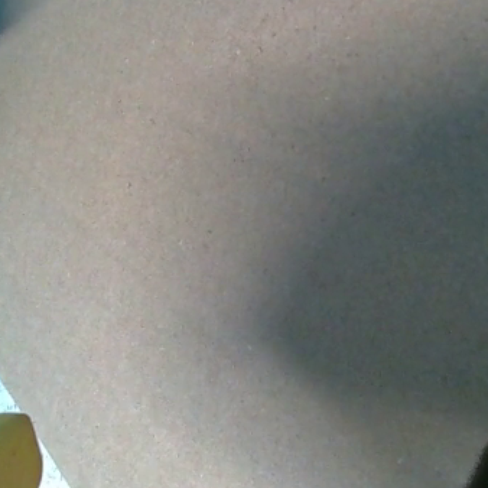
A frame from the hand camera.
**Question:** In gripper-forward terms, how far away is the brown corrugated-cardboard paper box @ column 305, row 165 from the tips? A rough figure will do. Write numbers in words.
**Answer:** Four centimetres.

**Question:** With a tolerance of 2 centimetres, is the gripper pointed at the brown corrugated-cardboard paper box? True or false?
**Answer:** False.

